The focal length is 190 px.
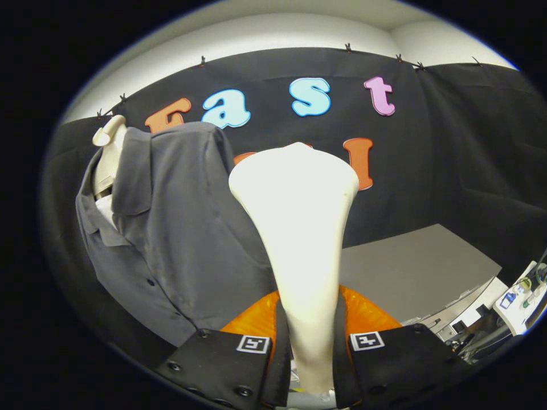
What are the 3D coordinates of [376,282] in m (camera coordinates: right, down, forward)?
(0.229, 0.207, 0.346)

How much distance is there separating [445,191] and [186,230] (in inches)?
54.38

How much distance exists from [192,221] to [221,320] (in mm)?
215

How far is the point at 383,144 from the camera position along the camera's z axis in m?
0.864

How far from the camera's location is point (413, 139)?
0.836m

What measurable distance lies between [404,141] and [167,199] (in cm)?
117.7

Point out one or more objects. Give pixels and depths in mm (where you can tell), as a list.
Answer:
- cream mannequin [109,151]
- cream garment steamer [299,228]
- grey button-up shirt [174,228]: 237 mm

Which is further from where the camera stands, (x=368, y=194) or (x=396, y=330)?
(x=368, y=194)

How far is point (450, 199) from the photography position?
0.810 m

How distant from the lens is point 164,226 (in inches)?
9.22

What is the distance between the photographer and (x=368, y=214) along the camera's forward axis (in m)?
1.015

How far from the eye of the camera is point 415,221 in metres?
1.031

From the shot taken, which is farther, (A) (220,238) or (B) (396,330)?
(A) (220,238)

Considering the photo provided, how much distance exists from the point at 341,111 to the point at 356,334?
1010 mm

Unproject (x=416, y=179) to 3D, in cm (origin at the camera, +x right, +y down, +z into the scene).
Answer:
(89.0, -20.6, 92.3)

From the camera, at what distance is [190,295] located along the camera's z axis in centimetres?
26.3

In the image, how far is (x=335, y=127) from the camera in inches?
32.75
